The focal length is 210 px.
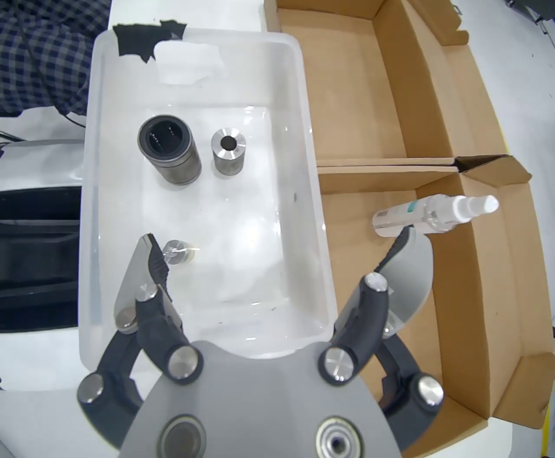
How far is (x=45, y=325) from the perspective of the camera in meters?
0.412

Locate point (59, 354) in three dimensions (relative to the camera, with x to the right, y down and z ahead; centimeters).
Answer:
(-44.5, 28.3, 40.3)

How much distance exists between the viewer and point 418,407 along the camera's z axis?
0.196ft

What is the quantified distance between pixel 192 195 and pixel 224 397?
244mm

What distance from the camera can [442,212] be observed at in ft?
0.631

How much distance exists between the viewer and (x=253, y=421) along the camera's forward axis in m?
0.046

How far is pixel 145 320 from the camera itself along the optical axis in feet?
0.240

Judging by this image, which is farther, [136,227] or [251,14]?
[251,14]

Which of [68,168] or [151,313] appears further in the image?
[68,168]

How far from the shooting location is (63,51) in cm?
31.6

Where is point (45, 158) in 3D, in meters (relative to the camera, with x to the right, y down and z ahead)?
(-0.524, -0.149, 0.453)

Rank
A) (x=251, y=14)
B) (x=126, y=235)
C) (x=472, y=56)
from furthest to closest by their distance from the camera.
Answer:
(x=472, y=56)
(x=251, y=14)
(x=126, y=235)

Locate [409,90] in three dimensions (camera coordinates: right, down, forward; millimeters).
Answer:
(219, -204, 302)

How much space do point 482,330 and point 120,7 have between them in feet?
2.253

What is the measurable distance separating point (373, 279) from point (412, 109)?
0.343 meters

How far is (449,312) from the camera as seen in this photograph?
27.3 cm

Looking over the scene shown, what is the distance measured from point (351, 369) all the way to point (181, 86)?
0.312 metres

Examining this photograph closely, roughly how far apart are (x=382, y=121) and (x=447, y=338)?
34.0 centimetres

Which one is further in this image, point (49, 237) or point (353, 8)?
point (49, 237)

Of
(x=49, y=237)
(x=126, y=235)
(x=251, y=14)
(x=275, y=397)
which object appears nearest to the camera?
(x=275, y=397)

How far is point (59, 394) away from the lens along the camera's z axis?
0.397m

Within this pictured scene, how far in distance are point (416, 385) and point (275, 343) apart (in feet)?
0.401

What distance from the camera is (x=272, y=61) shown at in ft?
0.744
